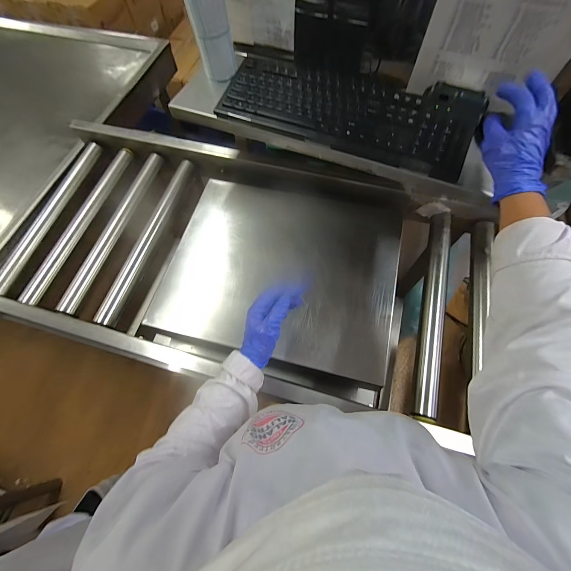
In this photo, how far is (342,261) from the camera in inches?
25.39

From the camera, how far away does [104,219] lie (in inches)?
29.98

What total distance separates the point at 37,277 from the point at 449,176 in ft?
2.98

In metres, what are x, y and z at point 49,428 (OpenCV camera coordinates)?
(-1.156, 0.699, 1.369)

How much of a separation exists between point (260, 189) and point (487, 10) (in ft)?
1.67

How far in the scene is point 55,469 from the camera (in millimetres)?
1292

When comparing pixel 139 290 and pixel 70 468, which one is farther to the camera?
pixel 70 468

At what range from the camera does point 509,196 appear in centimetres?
36.2

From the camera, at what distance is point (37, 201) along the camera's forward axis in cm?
78.8

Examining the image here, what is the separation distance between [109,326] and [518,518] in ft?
2.30

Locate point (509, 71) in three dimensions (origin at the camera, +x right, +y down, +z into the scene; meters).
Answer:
(0.373, -0.357, 0.465)

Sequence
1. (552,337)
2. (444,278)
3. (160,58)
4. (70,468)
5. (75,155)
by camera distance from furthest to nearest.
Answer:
(70,468), (160,58), (75,155), (444,278), (552,337)

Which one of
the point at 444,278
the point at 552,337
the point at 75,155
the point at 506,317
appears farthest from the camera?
the point at 75,155

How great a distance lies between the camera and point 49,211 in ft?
2.51

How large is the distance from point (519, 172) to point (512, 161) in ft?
0.06

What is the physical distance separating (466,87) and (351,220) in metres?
0.31

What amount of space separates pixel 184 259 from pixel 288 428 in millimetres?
481

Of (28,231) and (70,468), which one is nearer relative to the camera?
(28,231)

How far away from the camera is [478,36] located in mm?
443

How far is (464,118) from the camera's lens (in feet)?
1.55

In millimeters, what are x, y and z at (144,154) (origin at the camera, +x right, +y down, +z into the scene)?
(-413, -382, 817)

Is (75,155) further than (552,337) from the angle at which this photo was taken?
Yes

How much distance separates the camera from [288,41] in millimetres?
558
